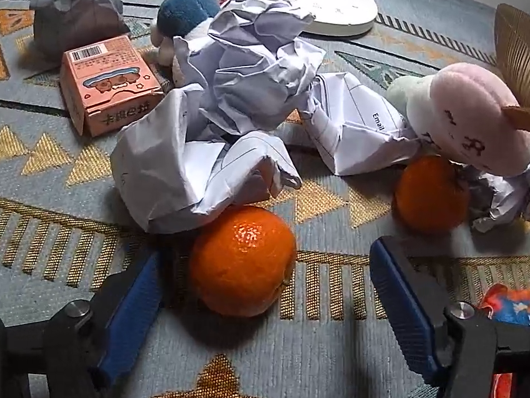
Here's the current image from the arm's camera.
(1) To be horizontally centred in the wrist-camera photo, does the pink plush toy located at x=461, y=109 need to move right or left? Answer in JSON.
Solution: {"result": "left"}
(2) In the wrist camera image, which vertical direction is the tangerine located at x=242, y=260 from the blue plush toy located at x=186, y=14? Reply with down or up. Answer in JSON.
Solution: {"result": "down"}
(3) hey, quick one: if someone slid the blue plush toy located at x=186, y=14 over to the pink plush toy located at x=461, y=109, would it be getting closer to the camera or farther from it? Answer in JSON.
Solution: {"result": "closer"}
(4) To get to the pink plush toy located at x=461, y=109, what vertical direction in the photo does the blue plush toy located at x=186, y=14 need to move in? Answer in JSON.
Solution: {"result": "down"}
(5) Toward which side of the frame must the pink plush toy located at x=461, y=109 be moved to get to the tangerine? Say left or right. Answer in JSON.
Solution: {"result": "left"}
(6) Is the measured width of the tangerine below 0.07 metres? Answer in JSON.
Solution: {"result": true}
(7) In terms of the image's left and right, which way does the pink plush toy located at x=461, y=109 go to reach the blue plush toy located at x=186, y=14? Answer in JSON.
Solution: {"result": "left"}
